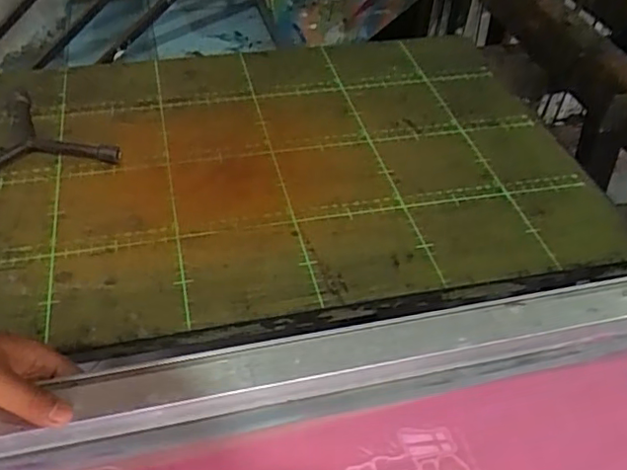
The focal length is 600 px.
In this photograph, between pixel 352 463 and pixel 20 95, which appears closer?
pixel 352 463

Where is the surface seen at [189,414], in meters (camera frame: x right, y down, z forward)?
(-0.081, 0.116, 0.387)

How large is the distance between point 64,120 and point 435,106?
388 millimetres

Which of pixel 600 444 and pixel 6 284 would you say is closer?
pixel 600 444

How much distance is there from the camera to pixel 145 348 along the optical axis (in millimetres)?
438

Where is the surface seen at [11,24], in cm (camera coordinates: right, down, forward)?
(-106.5, -74.3, 207.7)

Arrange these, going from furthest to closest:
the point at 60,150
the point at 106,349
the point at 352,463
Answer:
the point at 60,150 → the point at 106,349 → the point at 352,463

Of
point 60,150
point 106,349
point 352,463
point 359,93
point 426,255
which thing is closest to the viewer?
point 352,463

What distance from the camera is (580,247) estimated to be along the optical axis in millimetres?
511

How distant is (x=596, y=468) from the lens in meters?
0.384

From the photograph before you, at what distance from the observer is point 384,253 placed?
0.496m

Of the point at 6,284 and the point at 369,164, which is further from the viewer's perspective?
the point at 369,164

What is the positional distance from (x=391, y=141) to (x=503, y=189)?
0.120 metres

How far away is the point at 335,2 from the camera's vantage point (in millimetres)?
1383

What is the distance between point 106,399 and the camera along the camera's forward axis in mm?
374

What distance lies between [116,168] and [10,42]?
1861mm

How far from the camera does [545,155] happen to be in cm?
61.0

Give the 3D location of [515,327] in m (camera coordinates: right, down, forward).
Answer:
(0.142, 0.065, 0.427)

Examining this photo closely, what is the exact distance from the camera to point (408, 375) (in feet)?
1.378

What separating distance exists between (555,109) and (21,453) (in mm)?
1836

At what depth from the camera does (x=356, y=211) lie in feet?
1.744

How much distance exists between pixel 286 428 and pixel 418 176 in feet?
0.931

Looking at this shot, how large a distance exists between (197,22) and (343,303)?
127.0cm
